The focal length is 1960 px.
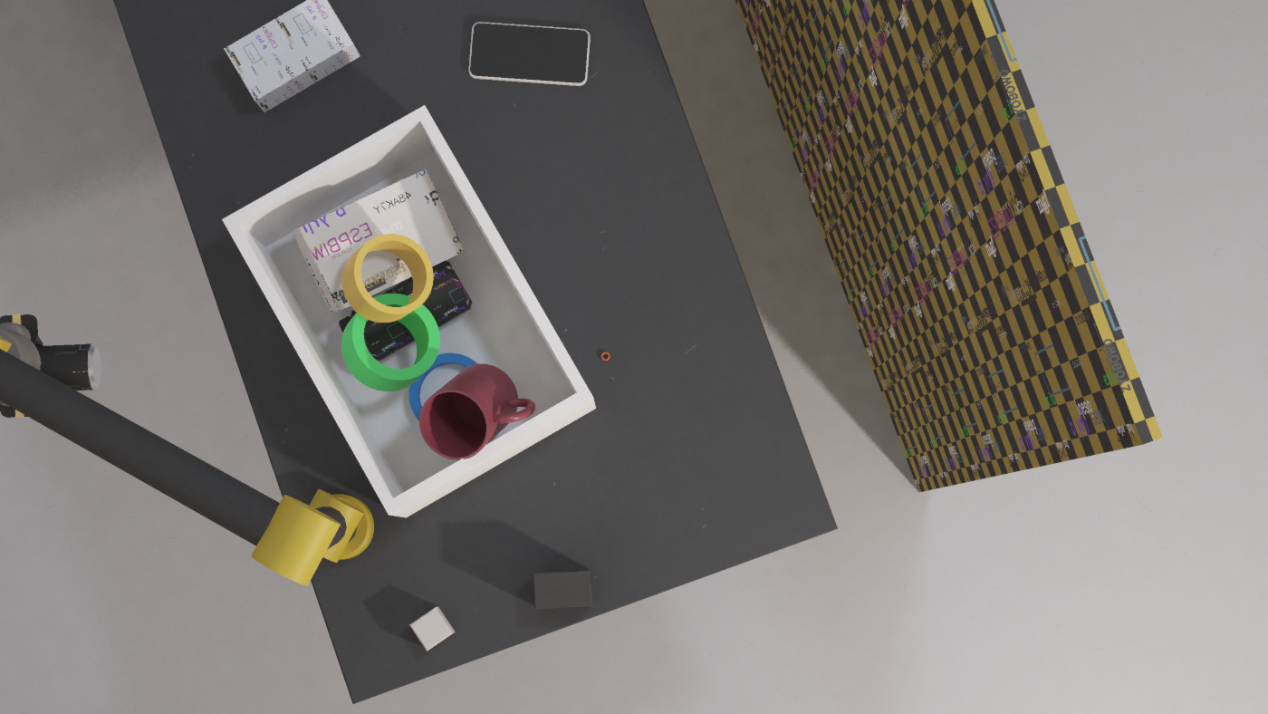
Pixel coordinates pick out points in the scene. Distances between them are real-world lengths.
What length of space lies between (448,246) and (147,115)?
119.2 centimetres

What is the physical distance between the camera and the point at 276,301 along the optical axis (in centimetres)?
217.9

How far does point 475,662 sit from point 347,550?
935 millimetres

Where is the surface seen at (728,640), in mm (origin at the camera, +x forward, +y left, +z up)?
(3181, -154, -460)

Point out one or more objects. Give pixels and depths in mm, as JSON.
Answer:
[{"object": "mug", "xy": [464, 419], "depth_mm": 2262}]

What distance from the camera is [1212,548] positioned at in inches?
125.86

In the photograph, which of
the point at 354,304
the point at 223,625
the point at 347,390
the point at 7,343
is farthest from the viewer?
the point at 223,625

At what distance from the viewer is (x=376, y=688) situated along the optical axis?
2304mm

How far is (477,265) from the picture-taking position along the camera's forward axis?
7.715 ft

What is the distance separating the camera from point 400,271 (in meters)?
2.26

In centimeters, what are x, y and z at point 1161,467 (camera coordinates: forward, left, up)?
(321.0, -86.5, -18.0)

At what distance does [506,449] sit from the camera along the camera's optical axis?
86.63 inches

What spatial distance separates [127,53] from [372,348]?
48.76 inches

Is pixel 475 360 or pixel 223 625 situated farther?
pixel 223 625

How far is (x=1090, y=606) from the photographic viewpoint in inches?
125.48

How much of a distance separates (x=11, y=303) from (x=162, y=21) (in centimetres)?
101.6

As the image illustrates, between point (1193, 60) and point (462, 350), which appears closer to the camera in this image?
point (462, 350)

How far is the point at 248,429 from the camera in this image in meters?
3.21
